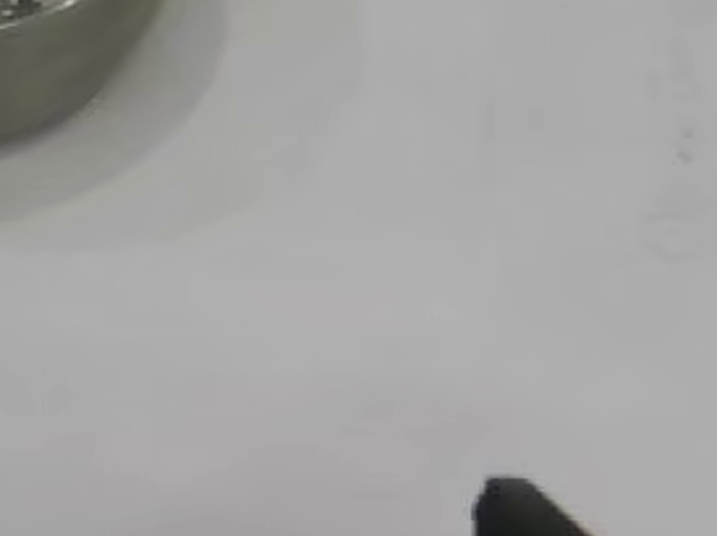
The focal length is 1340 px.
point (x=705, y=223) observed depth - 17.5 inches.
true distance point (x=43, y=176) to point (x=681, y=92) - 8.8 inches.
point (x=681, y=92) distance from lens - 19.0 inches.
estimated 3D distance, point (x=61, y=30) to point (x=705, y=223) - 8.4 inches.
